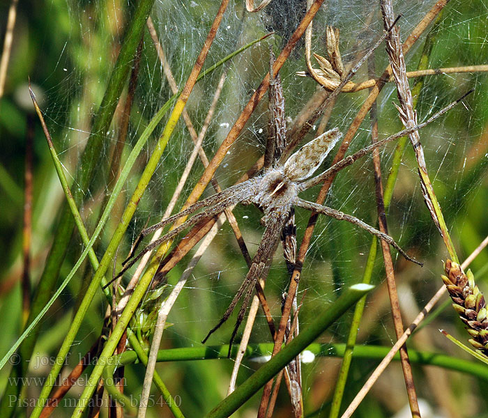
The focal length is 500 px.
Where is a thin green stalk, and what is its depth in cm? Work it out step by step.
Position in the image: (130, 212)
Edges: (79, 415), (224, 0)
Apparent size = √((224 - 79)² + (415 - 0)²) = 440 px
Physical size ≈ 4.9 cm
Distance from the camera = focal length × physical size / apparent size = 500 × 4.9 / 440 = 5.6 cm
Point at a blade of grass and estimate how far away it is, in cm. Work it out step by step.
Position in the image: (374, 242)
Edges: (332, 415), (440, 11)
Apparent size = √((440 - 332)² + (415 - 11)²) = 418 px
Physical size ≈ 5.0 cm
Distance from the camera = focal length × physical size / apparent size = 500 × 5.0 / 418 = 6.0 cm
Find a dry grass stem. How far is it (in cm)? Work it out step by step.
Position in the image: (28, 217)
Edges: (24, 322), (30, 115)
Apparent size = √((30 - 24)² + (322 - 115)²) = 207 px
Physical size ≈ 3.1 cm
Distance from the camera = focal length × physical size / apparent size = 500 × 3.1 / 207 = 7.5 cm
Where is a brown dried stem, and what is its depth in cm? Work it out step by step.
Position in the image: (390, 270)
Edges: (373, 106), (412, 415)
Apparent size = √((412 - 373)² + (415 - 106)²) = 311 px
Physical size ≈ 3.8 cm
Distance from the camera = focal length × physical size / apparent size = 500 × 3.8 / 311 = 6.1 cm
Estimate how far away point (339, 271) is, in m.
0.068
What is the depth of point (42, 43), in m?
0.076
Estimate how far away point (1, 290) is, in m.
0.074
